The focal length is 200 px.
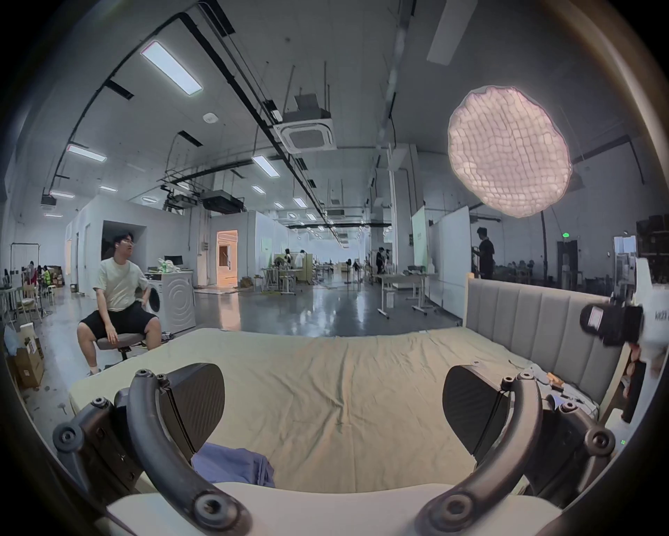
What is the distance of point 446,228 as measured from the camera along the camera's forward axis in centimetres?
330.5

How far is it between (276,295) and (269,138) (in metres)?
4.146

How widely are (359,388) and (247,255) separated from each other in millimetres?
7036

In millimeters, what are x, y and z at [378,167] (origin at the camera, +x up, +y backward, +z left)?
(3779, -6663, -1636)

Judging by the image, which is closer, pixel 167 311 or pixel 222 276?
pixel 167 311

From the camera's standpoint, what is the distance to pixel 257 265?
675.1 cm

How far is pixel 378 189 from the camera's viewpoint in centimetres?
714.3

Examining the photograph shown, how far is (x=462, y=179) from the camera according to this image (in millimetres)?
1166

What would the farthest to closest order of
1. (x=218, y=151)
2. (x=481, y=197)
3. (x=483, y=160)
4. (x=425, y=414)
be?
(x=218, y=151)
(x=481, y=197)
(x=483, y=160)
(x=425, y=414)

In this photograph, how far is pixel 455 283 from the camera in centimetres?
302.6

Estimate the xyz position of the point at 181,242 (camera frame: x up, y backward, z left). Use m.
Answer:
(0.999, -6.055, 5.868)

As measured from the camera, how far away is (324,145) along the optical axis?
3.472 m

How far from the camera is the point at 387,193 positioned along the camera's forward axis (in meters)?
7.005

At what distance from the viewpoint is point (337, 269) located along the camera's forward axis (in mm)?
7293

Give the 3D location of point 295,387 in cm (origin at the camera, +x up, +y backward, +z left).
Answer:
(-45.9, -67.2, 15.1)

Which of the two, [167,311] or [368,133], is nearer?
[167,311]

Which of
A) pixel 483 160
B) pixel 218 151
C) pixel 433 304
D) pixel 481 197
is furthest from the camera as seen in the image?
pixel 218 151

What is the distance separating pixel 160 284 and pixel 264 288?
4.615 metres

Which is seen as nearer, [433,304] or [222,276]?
[433,304]

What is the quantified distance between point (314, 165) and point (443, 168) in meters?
5.015

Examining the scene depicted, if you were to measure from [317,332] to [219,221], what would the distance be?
6.623 metres

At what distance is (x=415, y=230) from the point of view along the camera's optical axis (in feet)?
15.006

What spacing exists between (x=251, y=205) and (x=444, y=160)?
25.589 feet
